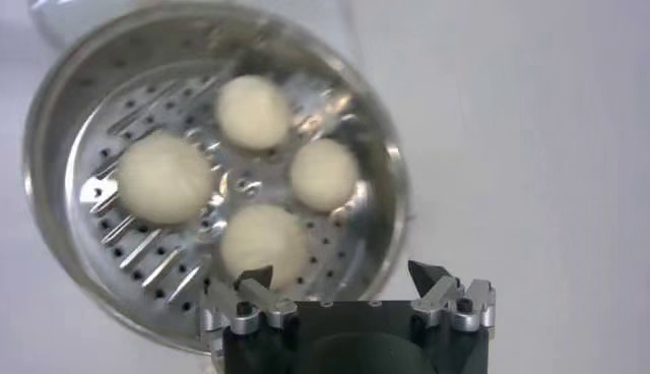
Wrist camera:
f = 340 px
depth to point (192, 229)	29 centimetres
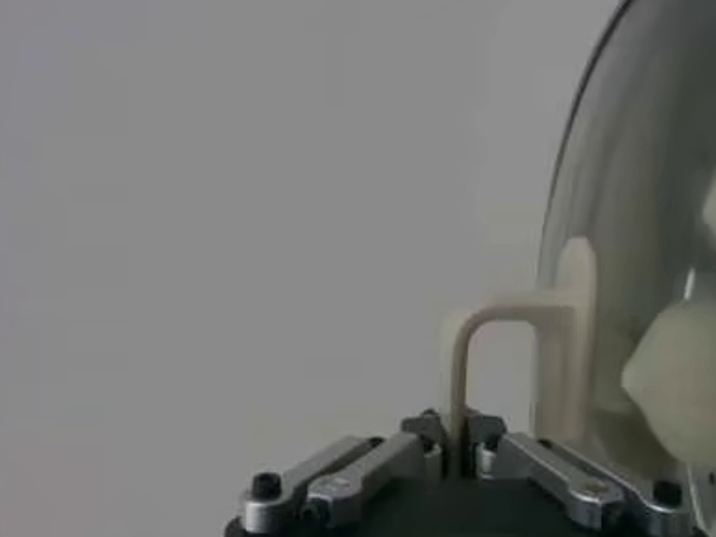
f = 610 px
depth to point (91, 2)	49 centimetres
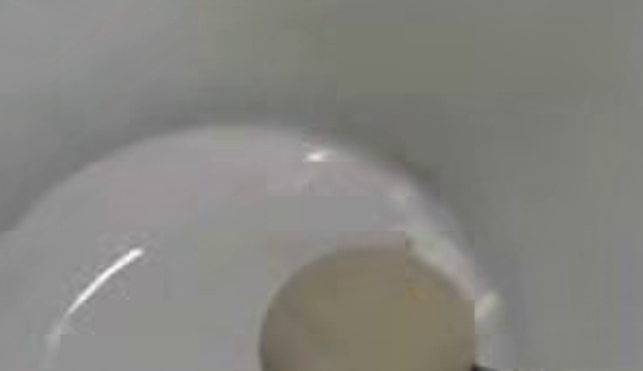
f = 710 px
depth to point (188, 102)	39 centimetres
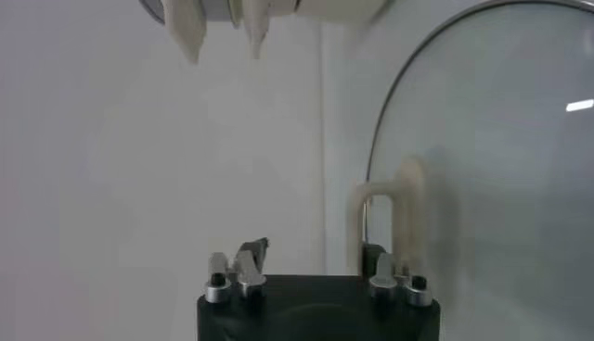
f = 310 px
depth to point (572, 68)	13 centimetres
